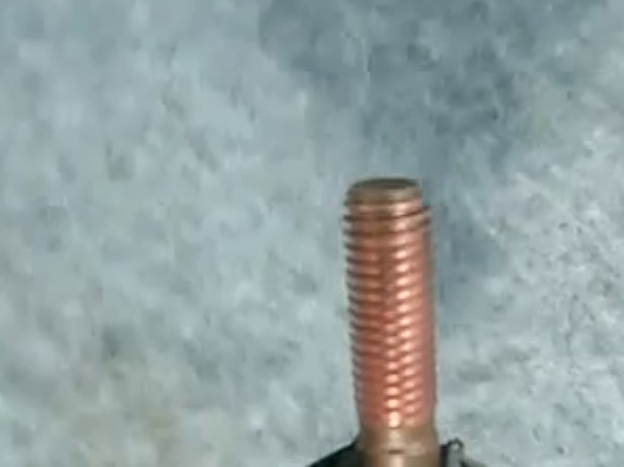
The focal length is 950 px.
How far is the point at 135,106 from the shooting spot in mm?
152

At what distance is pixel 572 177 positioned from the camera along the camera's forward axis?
0.512 feet

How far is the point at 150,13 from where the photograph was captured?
0.489 ft

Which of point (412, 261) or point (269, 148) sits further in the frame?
point (269, 148)

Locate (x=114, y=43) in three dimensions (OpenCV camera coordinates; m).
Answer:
(-0.029, -0.028, 0.150)

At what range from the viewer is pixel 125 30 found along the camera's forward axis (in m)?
0.15

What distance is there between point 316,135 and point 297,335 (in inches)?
1.33

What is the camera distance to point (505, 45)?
0.15 m

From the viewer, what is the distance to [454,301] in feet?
0.53

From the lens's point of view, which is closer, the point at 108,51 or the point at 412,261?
the point at 412,261

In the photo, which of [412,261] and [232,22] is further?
[232,22]

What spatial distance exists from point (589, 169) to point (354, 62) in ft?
0.14

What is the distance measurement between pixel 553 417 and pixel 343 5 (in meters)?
0.08

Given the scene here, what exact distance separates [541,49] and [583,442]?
71mm

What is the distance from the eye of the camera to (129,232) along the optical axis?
0.16m

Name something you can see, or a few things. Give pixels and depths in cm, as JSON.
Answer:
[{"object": "copper-coloured threaded bolt", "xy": [391, 362], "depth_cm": 12.0}]

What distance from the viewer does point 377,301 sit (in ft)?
0.39

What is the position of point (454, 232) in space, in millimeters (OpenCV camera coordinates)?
(24, 0, 158)
